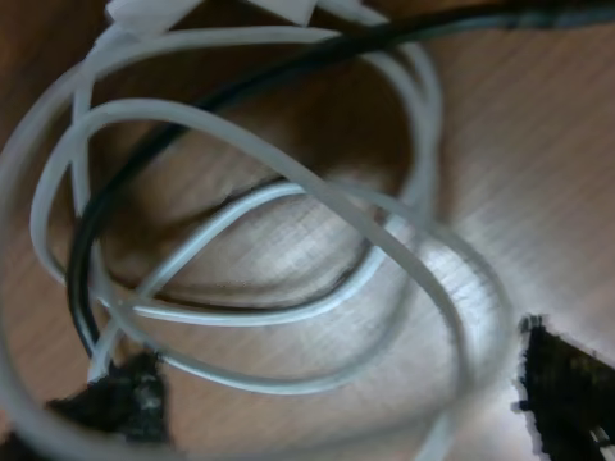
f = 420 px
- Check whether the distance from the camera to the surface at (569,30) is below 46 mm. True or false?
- False.
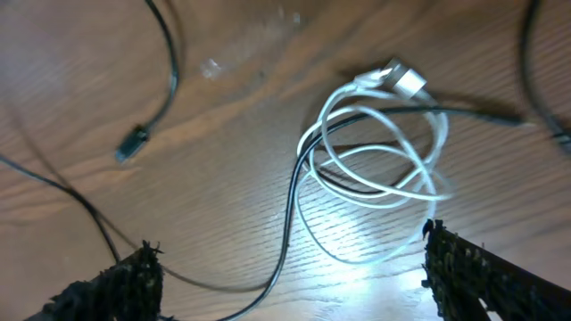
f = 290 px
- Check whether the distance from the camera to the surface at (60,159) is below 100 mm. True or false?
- False.
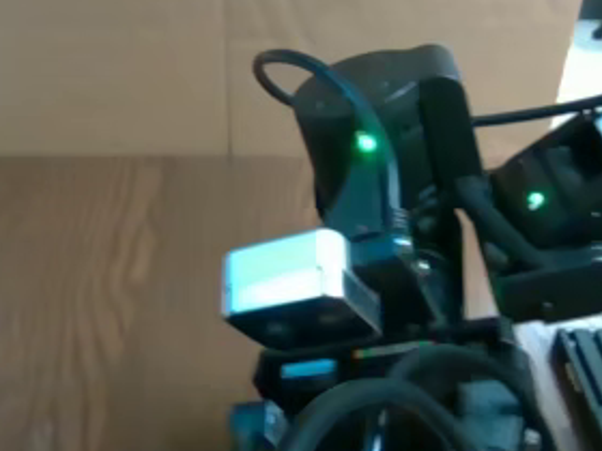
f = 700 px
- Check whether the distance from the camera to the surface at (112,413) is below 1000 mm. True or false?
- True.
